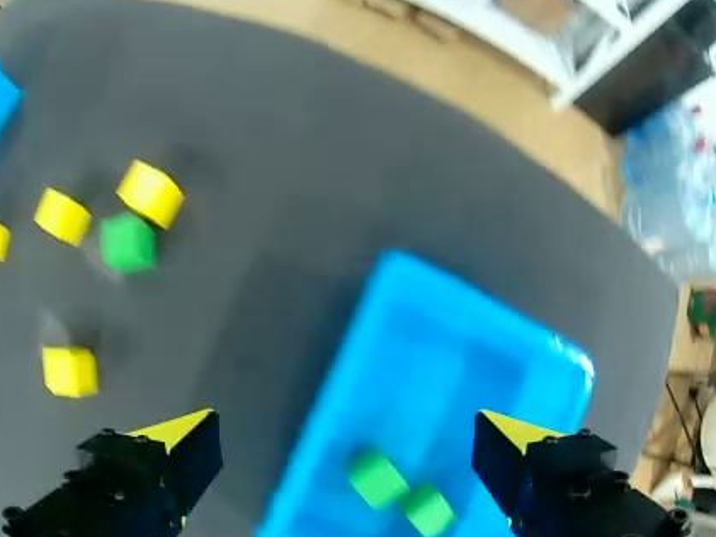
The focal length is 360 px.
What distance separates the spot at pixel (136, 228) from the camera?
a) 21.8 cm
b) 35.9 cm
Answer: a
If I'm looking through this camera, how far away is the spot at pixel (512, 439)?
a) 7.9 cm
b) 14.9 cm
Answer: a
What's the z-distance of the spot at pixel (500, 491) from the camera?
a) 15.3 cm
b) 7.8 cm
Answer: b
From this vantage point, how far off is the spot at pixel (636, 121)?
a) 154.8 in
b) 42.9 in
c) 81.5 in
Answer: b
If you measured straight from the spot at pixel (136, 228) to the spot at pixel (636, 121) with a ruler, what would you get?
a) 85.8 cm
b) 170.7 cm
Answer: b
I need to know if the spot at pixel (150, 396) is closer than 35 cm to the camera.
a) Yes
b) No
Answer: a
